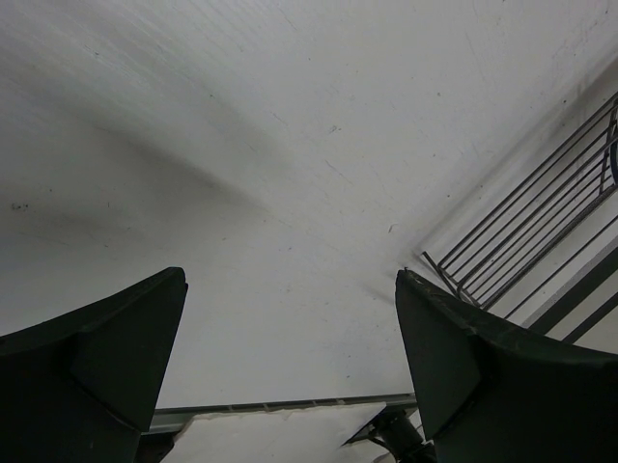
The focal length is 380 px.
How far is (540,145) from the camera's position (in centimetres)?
33.9

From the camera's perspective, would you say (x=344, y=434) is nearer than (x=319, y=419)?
No

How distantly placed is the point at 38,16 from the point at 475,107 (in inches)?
9.57

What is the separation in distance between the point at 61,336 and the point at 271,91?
0.426 feet

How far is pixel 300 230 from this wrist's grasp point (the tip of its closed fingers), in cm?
9.4

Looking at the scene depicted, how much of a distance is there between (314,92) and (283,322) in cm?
18.4

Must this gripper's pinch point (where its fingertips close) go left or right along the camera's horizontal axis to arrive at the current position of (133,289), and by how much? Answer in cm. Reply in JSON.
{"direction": "left", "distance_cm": 4.6}

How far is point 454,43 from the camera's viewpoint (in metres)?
0.21

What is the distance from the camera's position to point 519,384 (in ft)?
0.21

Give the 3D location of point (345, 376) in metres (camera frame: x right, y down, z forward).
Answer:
(0.053, 0.171, 0.456)

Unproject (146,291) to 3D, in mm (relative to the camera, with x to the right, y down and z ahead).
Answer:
(-47, 17, 115)

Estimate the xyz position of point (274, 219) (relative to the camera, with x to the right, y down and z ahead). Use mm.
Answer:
(-16, -9, 223)

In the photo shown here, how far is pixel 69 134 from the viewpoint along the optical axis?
138 millimetres

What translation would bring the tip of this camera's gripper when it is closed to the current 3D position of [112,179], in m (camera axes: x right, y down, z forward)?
(-0.074, -0.040, 0.008)

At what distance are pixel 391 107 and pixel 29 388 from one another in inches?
8.03

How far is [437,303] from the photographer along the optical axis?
0.10m

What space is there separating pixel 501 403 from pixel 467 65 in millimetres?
213

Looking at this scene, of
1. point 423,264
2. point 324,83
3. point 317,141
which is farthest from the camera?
point 423,264

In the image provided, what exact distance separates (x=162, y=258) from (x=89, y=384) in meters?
0.12

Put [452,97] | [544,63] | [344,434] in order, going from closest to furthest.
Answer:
[452,97], [544,63], [344,434]

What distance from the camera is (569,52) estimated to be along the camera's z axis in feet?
0.89

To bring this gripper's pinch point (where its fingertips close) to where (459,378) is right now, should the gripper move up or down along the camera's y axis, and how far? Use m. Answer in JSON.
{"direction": "down", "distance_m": 0.017}

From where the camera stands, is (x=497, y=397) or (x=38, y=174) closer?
(x=497, y=397)

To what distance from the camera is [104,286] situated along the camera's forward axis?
189mm

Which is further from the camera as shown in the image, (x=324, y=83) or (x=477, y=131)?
(x=477, y=131)

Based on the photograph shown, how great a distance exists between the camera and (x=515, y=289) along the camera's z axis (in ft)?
1.98

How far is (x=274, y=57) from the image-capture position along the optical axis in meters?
0.16
